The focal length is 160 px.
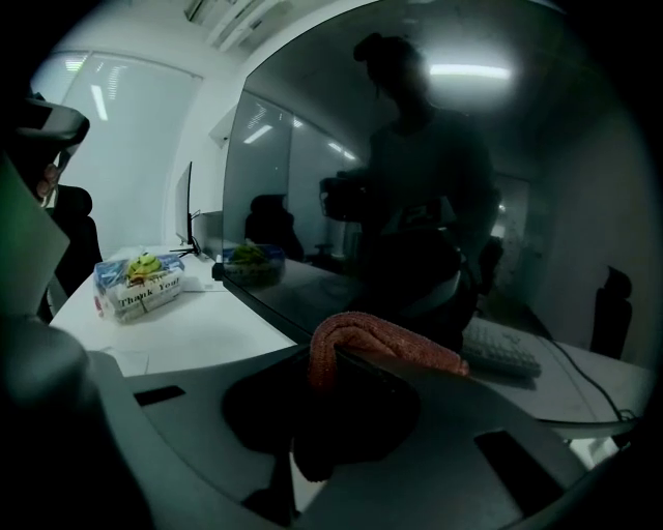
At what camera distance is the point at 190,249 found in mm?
785

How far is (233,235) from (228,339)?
186 millimetres

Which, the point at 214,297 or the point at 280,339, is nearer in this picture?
the point at 280,339

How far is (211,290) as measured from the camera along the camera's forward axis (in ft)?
1.270

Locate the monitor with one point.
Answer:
(434, 177)

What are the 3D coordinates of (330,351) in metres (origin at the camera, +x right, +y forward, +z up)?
(0.002, 0.096, -0.055)

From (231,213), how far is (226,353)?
0.212m

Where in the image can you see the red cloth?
(383, 339)

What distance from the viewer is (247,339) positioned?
250 mm

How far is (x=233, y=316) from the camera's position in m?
0.304

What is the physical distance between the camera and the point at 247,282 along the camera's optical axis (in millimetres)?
173

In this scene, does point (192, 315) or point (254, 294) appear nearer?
point (254, 294)

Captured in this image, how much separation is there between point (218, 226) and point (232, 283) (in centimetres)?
58.0

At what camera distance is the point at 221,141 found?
1036mm

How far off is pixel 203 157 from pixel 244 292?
161.6cm

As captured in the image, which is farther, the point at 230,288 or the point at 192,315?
the point at 192,315

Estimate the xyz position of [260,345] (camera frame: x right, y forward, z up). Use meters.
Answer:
(-0.118, 0.243, -0.135)

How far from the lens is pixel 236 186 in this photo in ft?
0.550

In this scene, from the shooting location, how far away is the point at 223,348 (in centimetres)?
21.3
